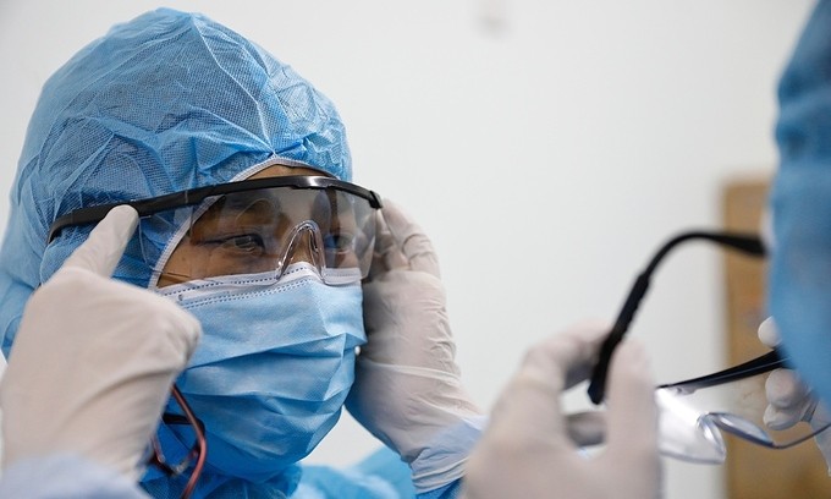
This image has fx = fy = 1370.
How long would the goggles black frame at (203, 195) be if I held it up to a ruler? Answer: 18.9 cm
